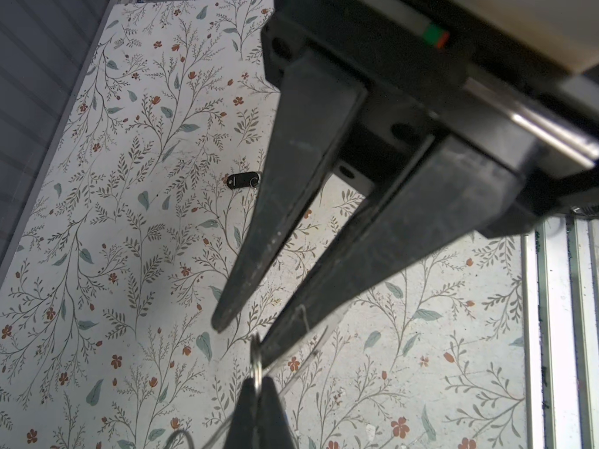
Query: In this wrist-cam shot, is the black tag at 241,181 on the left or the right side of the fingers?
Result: left
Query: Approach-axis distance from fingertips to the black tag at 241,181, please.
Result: 348 mm
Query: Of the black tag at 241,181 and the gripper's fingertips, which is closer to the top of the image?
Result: the black tag at 241,181
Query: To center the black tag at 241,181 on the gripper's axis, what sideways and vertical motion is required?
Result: left by 16 mm and down by 49 mm
